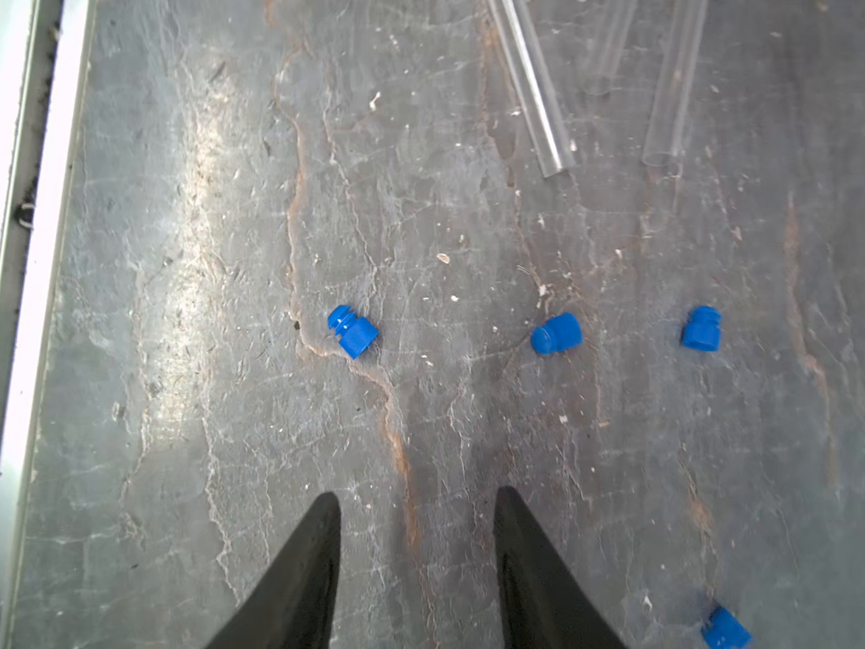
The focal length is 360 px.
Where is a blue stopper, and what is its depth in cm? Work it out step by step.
Location: (558, 334)
Opposite edges: (532, 346), (579, 324)
Span in the image = sqrt((579 - 532)**2 + (346 - 324)**2) = 52 px
Physical span ~ 2.4 cm
Depth = focal length * physical span / span in the image = 360 * 2.4 / 52 = 16.6 cm
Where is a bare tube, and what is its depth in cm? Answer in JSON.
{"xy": [663, 145], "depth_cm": 19.8}
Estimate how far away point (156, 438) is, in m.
0.155
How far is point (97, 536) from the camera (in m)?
0.152
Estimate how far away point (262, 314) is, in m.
0.162
